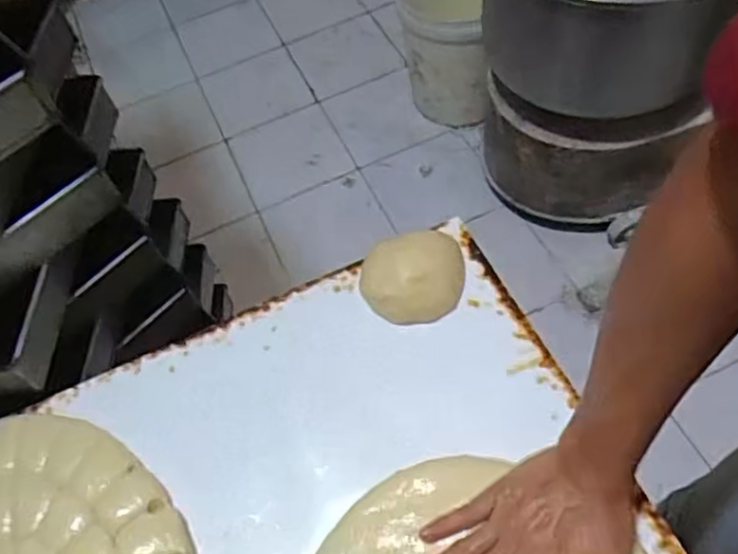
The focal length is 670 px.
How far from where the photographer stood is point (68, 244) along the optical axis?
2.299 feet

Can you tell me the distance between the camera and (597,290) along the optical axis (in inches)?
63.25

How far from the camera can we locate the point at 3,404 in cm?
70.3

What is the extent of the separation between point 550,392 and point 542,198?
1007 mm

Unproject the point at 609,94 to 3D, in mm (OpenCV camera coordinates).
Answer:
(466, -354, 1307)

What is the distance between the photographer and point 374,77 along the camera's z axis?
202.6 centimetres

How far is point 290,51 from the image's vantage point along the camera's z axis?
211.8 cm

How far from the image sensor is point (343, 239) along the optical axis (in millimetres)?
1924

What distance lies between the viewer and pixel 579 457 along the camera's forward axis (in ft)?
1.63

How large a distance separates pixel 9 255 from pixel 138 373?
0.17 metres

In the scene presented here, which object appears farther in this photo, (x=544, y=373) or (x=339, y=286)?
(x=339, y=286)

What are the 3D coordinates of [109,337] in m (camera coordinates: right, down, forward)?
(-0.332, 0.077, 0.862)

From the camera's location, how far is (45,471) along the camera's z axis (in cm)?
62.1

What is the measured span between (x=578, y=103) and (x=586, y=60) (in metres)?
0.10

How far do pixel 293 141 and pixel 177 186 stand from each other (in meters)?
0.35

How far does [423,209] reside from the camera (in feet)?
6.23

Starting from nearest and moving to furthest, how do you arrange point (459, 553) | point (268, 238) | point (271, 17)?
point (459, 553)
point (268, 238)
point (271, 17)

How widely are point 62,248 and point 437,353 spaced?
40.2 cm

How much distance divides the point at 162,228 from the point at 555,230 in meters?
1.01

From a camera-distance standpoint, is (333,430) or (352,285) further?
(352,285)

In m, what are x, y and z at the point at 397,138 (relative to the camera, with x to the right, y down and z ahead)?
(0.080, -0.386, 1.872)

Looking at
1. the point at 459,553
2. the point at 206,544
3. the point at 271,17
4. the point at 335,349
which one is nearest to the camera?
the point at 459,553
